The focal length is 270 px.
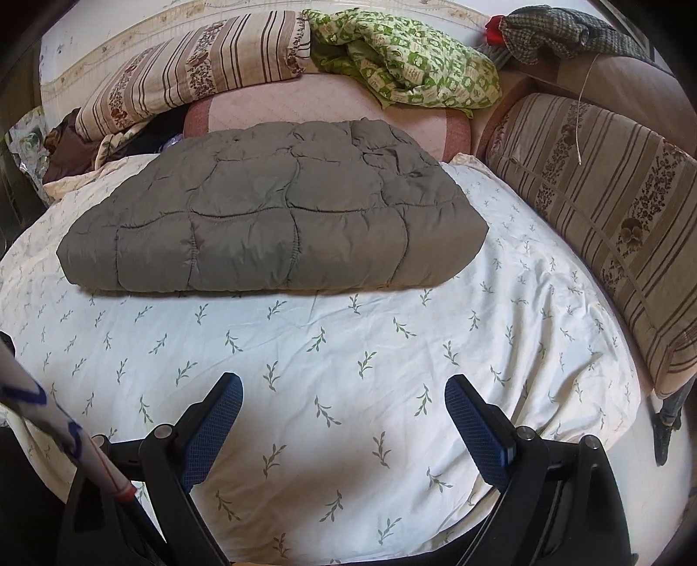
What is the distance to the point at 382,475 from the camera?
0.524 ft

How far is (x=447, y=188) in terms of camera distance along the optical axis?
25.7 centimetres

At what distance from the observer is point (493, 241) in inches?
13.47

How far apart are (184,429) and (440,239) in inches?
9.50

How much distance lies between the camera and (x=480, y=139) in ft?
1.97

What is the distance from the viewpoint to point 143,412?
0.16 metres

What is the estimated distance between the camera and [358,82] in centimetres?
52.8

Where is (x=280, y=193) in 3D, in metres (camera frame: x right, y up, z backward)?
(-0.062, 0.103, -0.238)

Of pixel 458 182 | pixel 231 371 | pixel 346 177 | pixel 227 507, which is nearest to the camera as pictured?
pixel 227 507

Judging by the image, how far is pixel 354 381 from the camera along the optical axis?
0.21 meters

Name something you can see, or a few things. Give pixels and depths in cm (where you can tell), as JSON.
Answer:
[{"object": "striped cushion", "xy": [610, 209]}, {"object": "bare sheet", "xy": [349, 370], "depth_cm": 21.4}]

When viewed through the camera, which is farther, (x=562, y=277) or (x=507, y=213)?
(x=507, y=213)

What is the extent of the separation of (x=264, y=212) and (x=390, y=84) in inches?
20.92

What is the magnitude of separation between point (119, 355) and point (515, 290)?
454 millimetres

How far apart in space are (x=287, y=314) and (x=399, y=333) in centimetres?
10.7

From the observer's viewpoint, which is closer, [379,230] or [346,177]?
[379,230]

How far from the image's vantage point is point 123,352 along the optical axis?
19.8 centimetres

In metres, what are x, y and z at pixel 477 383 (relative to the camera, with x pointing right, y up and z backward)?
(0.116, -0.073, -0.205)
